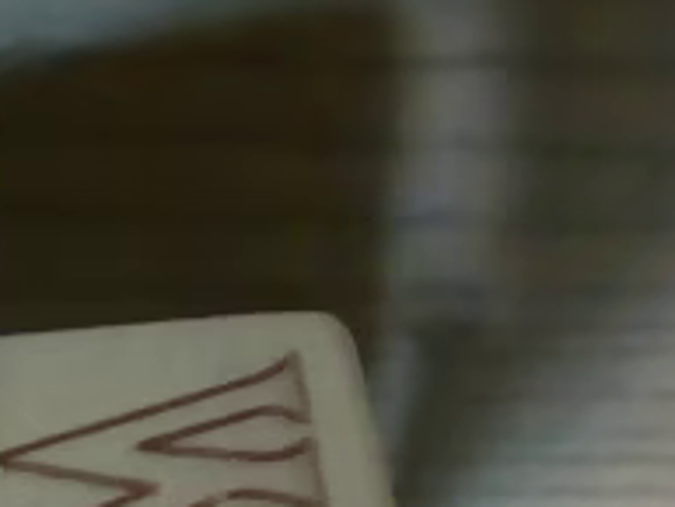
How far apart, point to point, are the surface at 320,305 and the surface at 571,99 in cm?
2.1 centimeters
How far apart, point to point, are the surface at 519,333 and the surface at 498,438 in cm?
1.1 centimeters
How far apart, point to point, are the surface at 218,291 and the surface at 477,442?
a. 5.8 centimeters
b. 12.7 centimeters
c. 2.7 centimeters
c
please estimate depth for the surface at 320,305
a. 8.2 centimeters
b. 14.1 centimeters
a
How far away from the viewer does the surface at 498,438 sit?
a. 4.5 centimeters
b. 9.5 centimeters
b
